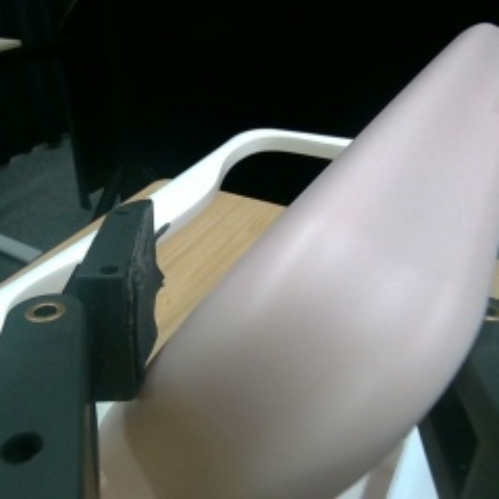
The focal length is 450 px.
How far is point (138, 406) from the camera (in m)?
0.079
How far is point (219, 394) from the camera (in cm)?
6.9
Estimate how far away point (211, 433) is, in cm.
6.9
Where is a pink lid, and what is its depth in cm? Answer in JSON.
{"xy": [369, 290], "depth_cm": 6.6}
